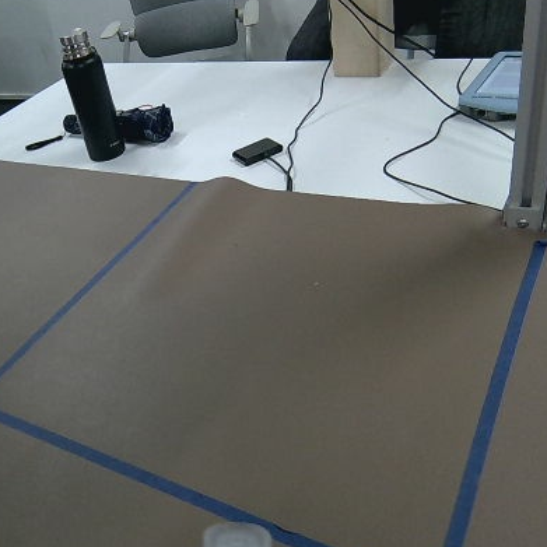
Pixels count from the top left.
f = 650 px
**Question:** Find the true width of the black bottle @ (84, 67).
A: 13.1 cm
B: 6.9 cm
**Answer:** B

**Question:** The black bottle @ (84, 67) — real length?
A: 12.2 cm
B: 22.1 cm
**Answer:** B

**Question:** Find the distance between the black bottle @ (84, 67) and the camera.
A: 170.4 cm
B: 70.3 cm
C: 109.4 cm
**Answer:** C

